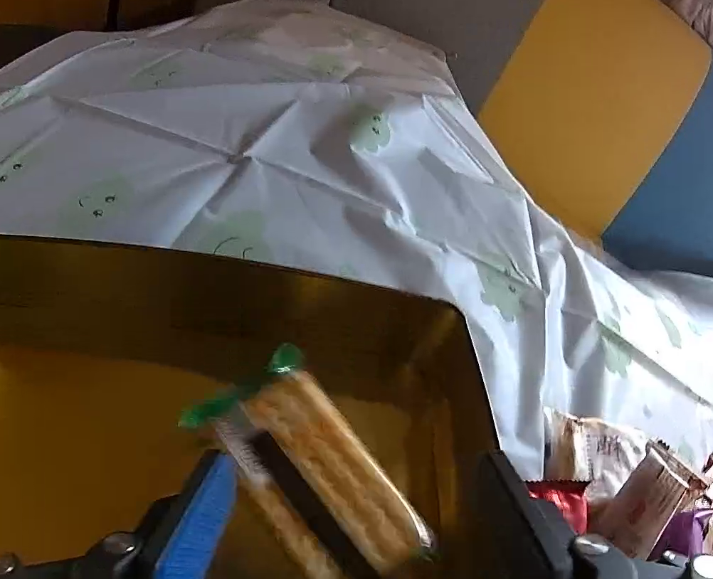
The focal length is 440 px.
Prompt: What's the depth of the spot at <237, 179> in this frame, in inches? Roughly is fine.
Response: 11 in

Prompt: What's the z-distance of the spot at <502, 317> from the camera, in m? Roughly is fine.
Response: 0.28 m

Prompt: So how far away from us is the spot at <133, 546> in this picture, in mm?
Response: 66 mm

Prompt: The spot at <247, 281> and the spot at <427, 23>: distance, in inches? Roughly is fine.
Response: 31 in

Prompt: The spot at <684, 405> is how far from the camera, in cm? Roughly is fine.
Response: 32 cm

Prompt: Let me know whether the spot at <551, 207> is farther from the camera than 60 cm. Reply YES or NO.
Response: YES

